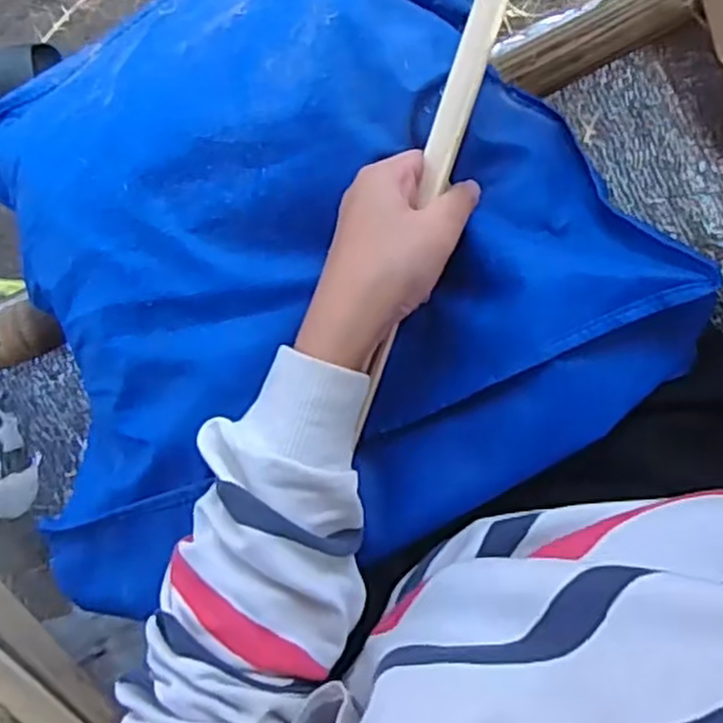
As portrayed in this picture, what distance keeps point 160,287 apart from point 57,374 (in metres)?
0.181

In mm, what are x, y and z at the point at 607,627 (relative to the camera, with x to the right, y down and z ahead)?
(90, 95, 292)

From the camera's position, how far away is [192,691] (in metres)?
0.330

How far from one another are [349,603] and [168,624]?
8.6cm

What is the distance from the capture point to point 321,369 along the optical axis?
34.9 centimetres

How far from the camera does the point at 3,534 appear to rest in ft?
1.902

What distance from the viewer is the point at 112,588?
460mm

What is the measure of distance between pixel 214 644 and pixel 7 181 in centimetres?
34.1

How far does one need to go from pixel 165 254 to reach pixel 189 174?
0.049 metres

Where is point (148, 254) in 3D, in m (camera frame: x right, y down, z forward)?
(-0.127, -0.066, 0.413)

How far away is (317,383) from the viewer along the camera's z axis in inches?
13.75

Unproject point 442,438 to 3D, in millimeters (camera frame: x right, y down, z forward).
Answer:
(43, 38, 418)

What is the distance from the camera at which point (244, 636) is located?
1.110ft

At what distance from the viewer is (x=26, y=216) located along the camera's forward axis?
0.453 metres

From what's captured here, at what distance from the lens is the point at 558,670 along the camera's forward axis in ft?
0.947

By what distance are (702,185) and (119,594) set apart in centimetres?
46.5

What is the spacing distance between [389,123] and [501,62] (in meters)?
0.132

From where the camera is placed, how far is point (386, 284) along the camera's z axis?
0.353 m
